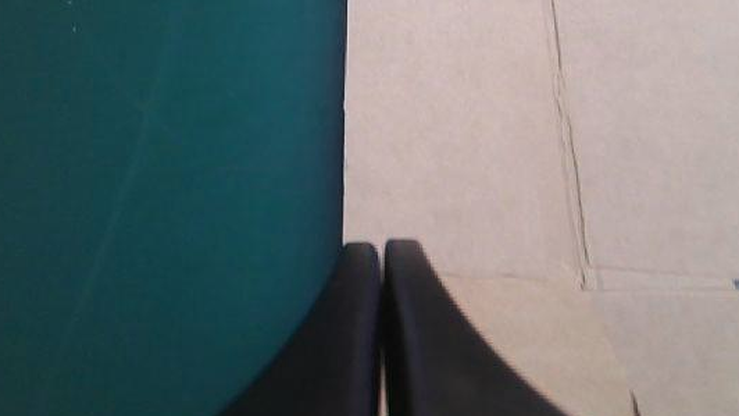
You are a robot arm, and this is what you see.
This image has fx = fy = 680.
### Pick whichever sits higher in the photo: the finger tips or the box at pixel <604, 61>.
the box at pixel <604, 61>

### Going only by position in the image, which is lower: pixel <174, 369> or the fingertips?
pixel <174, 369>

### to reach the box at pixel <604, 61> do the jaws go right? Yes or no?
yes

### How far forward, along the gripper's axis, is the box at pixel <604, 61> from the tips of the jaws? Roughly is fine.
0.20 m

